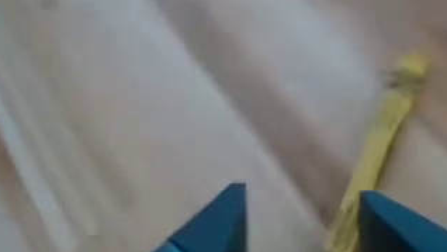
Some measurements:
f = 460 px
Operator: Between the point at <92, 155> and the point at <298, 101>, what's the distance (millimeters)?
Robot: roughly 85 mm
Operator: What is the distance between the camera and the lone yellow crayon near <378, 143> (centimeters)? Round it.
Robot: roughly 14 cm
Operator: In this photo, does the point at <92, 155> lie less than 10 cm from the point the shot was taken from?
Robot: no
